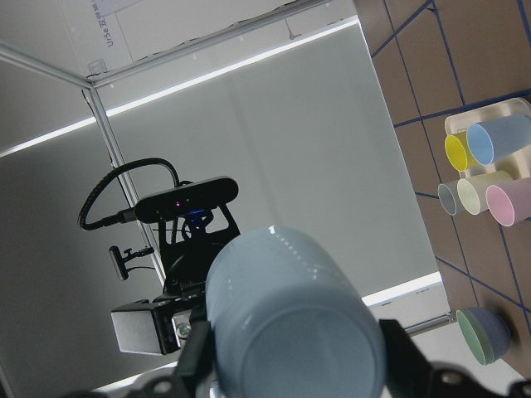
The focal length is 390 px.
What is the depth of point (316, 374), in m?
0.136
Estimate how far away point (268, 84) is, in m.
2.356
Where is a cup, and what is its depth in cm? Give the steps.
Location: (493, 138)
Edge pixels: (496, 119), (505, 156)
Span in the image = sqrt((505 - 496)^2 + (156 - 119)^2) = 38 px
Real span: about 6.4 cm
Depth = focal length * real span / span in the image = 390 * 6.4 / 38 = 65.7 cm
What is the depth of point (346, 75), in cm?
234.1
